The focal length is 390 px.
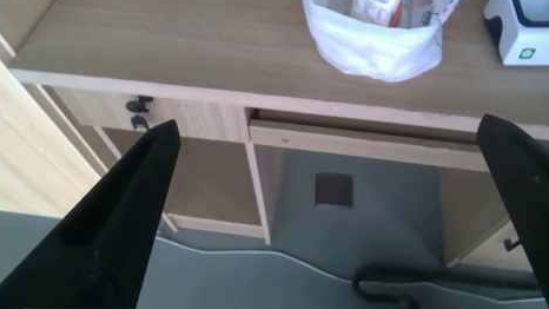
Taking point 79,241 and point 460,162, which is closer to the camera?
point 79,241

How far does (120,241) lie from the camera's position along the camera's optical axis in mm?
90

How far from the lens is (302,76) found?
0.496 metres

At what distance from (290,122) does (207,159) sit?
0.558 m

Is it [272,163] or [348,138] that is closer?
[348,138]

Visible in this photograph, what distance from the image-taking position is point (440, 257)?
1062 millimetres

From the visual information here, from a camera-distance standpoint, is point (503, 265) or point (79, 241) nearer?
point (79, 241)

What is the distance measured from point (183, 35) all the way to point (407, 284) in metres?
0.858

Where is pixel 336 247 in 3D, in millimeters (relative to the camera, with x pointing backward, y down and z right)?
(-1089, 257, 171)

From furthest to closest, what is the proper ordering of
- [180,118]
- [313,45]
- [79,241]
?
[180,118] → [313,45] → [79,241]

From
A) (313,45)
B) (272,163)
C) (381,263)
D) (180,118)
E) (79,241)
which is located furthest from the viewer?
(381,263)

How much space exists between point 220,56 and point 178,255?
73.2 centimetres

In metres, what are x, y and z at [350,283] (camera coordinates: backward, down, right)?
(-1.039, 0.342, 0.201)

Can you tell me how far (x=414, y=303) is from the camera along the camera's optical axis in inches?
39.51

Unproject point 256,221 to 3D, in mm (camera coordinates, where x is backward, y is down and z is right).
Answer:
(-1008, 170, -47)

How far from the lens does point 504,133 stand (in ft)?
0.368

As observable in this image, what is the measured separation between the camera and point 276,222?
1132mm

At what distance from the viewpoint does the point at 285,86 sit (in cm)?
48.6

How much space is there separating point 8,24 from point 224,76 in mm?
290

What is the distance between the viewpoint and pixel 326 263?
106.8 cm

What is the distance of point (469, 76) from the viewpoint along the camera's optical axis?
492 millimetres

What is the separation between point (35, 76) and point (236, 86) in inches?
10.46

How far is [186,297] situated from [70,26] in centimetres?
73.6
